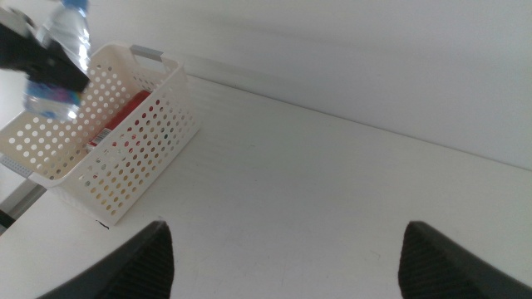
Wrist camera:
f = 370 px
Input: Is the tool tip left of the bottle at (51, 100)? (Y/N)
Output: N
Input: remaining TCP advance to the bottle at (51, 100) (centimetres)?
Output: 32.2 cm
